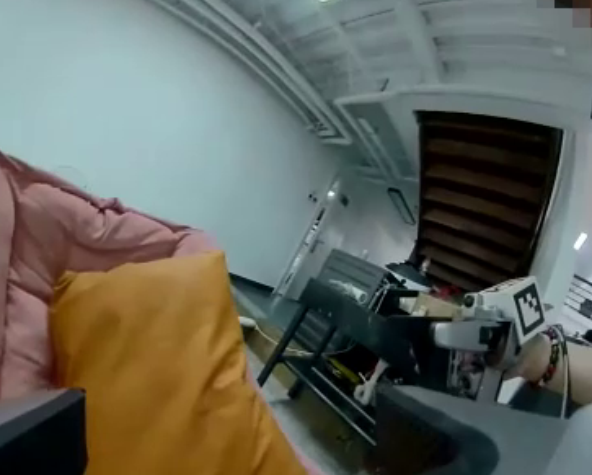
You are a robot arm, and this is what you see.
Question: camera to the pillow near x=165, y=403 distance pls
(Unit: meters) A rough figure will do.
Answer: About 0.26 meters.

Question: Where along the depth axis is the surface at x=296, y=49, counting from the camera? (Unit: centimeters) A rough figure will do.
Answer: About 229 centimeters.

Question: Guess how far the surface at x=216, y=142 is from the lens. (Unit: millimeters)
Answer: About 2378 millimeters.

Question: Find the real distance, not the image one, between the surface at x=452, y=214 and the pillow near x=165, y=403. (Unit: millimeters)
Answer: About 3249 millimeters.

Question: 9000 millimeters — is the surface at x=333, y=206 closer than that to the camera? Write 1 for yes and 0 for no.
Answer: 1

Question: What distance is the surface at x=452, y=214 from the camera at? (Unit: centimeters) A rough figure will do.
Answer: About 278 centimeters.

